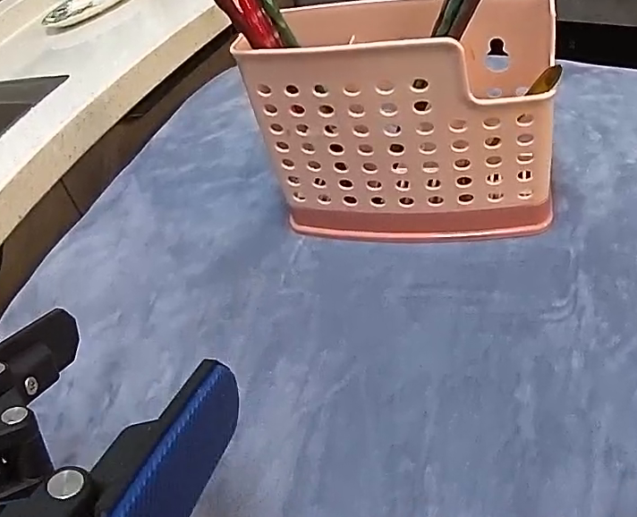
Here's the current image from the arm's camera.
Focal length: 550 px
**How far does the point at [405, 361] sit from the point at [454, 411]? Measure in meters.**
0.043

**How far does the point at [61, 484] sit from the point at [95, 293]? Measure in meters.**
0.361

**How far does the point at [301, 326] sit from the point at [608, 481]? Measure in meters.**
0.199

**Can you tell how far the point at [301, 326] is from the camera? Measure in meters.**
0.344

**From this vantage point, how far off is the point at [454, 411]? Measure in meters.**
0.279

**i need the depth for the point at [572, 503]
Measure in meters.**
0.226

**Who is nearer to the camera, the point at [405, 361] or the point at [61, 484]?**
point at [61, 484]

